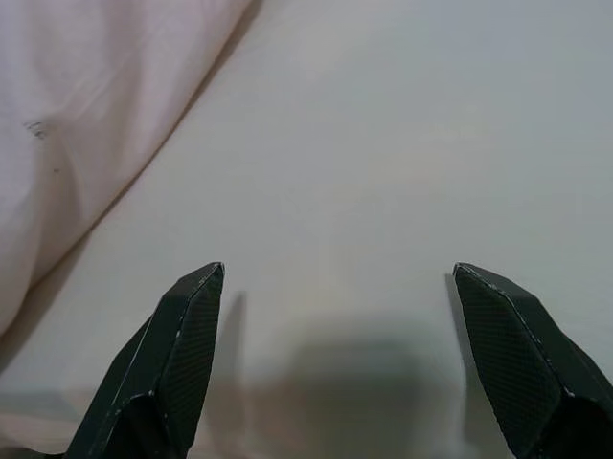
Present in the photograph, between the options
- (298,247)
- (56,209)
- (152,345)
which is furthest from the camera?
(56,209)

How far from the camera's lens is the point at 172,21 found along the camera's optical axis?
0.22 m

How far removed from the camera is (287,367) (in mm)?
124

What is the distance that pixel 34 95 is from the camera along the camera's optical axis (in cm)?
17.1

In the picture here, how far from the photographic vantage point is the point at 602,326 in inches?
3.93

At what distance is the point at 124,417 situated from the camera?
62 mm

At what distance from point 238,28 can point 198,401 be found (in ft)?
0.83

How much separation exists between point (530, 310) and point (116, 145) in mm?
203

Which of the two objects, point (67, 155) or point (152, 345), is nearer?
point (152, 345)

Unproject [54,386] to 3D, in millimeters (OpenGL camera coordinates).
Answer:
(-110, -71, -168)

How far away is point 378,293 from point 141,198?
0.14 metres

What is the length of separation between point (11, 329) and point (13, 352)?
0.043ft

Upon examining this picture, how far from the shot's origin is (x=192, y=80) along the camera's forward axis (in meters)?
0.23

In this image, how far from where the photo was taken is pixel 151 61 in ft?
0.68

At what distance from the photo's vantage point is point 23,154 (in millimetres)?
168

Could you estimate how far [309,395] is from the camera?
0.12 meters

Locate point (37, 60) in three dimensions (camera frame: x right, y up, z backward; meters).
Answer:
(-0.120, 0.073, -0.172)

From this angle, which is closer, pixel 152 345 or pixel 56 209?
pixel 152 345

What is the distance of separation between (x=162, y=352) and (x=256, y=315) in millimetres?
66

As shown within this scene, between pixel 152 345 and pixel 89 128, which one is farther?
pixel 89 128

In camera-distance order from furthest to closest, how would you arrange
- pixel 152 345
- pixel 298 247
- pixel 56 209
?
pixel 56 209 → pixel 298 247 → pixel 152 345

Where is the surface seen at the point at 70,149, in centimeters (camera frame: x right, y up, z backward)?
(-11.1, 3.5, -18.2)
